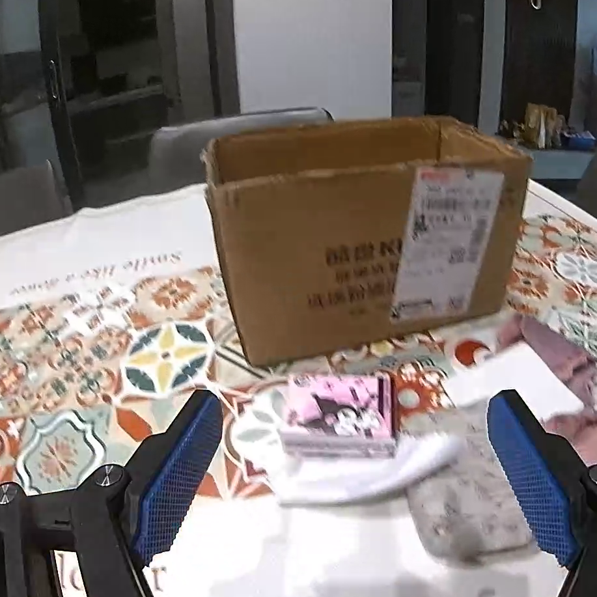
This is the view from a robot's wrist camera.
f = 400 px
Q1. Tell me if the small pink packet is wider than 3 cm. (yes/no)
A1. Yes

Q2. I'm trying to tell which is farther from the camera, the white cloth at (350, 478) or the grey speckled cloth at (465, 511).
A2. The white cloth

